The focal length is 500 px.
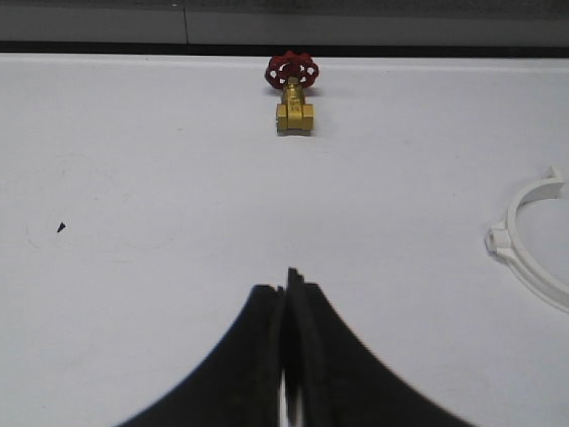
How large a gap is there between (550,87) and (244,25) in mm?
326

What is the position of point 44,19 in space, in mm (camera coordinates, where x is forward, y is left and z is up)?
(498, 241, 194)

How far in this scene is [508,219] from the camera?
0.39 m

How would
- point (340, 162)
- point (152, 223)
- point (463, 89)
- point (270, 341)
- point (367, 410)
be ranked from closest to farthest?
point (367, 410) → point (270, 341) → point (152, 223) → point (340, 162) → point (463, 89)

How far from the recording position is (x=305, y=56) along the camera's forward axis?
1.526 ft

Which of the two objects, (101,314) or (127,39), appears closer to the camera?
(101,314)

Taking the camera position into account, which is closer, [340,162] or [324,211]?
[324,211]

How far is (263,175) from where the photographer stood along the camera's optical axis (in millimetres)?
430

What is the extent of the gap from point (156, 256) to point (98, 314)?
58 mm

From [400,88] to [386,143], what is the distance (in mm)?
85

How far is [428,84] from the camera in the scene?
519mm

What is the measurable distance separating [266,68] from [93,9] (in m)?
0.18

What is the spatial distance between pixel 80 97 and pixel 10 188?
11.9 centimetres

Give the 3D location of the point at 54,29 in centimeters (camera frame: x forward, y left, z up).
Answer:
(50.9, 23.6, 18.8)

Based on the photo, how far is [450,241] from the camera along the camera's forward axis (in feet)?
1.30

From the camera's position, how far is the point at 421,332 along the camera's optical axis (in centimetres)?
34.6

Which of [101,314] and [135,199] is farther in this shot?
[135,199]

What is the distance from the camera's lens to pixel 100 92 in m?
0.48

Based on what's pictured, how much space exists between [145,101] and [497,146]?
1.104 ft

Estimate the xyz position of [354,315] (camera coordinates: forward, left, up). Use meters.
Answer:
(0.352, -0.049, -0.072)

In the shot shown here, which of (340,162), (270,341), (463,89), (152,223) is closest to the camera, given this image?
(270,341)

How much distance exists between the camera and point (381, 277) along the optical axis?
14.65 inches

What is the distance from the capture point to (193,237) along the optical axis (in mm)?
386
